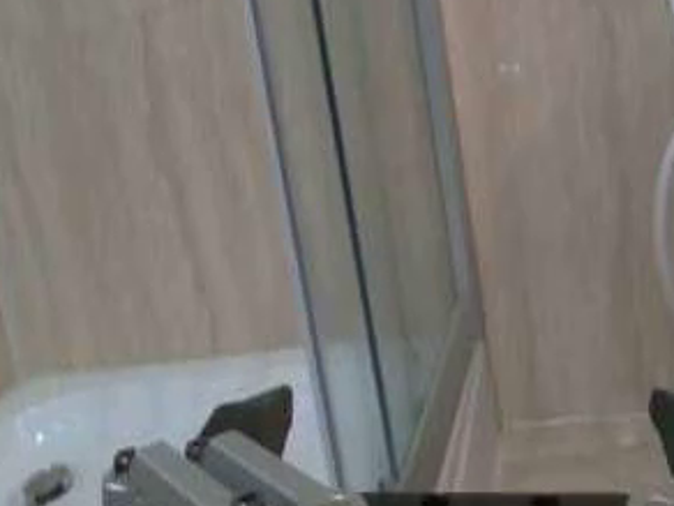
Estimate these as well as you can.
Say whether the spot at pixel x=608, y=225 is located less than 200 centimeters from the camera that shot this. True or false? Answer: true
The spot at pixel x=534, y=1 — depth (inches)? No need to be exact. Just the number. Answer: 37
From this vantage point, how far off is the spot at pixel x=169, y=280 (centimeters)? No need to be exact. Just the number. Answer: 121
